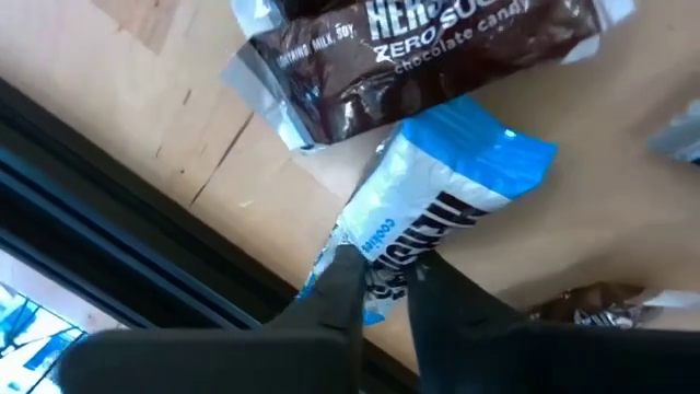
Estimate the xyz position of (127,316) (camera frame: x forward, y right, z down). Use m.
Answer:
(0.164, -0.105, 0.055)

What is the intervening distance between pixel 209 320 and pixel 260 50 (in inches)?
4.72

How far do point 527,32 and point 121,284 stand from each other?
0.177 metres

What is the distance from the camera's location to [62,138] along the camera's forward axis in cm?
12.6

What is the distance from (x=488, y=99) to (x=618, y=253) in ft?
0.188

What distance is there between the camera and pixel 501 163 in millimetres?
70

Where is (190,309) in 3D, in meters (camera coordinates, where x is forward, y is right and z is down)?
(0.154, -0.071, 0.048)

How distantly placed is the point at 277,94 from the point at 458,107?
1.73 inches

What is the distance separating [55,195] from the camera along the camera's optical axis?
0.124 m

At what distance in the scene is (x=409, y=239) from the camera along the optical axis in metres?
0.085

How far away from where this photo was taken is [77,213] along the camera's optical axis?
12.9 cm

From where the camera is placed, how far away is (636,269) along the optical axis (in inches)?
3.78

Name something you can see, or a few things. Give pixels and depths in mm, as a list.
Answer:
- blue-wrapped candy (439, 208): 76 mm

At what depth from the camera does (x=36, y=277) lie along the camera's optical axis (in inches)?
8.22

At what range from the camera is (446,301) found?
69 mm

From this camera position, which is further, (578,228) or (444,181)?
(578,228)

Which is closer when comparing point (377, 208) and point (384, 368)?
point (377, 208)

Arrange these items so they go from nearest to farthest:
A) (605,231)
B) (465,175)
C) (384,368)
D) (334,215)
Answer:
(465,175), (605,231), (334,215), (384,368)
